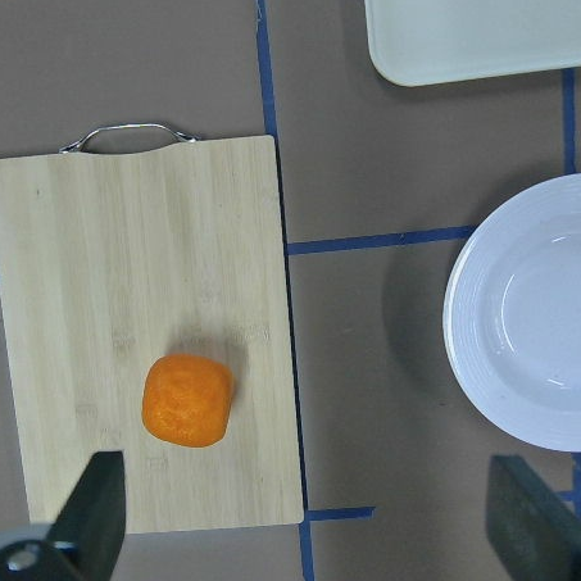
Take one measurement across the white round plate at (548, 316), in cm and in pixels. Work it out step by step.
Actual size ≈ 21.9 cm
Endpoints: (548, 181), (548, 448)
Size in the image = 448 − 181 = 267 px
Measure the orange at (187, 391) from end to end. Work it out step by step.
Actual size ≈ 7.1 cm
Endpoints: (179, 443), (194, 355)
Size in the image = √((194 − 179)² + (443 − 355)²) = 89 px
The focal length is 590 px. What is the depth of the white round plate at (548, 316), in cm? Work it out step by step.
Depth = focal length × actual size ÷ size in the image = 590 × 21.9 ÷ 267 = 48.4 cm
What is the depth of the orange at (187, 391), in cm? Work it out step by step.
Depth = focal length × actual size ÷ size in the image = 590 × 7.1 ÷ 89 = 47.1 cm
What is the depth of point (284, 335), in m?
0.52
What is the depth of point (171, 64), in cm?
49.4
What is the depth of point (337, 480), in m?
0.54
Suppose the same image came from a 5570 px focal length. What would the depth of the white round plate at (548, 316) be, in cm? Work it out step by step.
Depth = focal length × actual size ÷ size in the image = 5570 × 21.9 ÷ 267 = 456.9 cm
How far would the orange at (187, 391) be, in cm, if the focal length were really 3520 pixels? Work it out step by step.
Depth = focal length × actual size ÷ size in the image = 3520 × 7.1 ÷ 89 = 280.8 cm
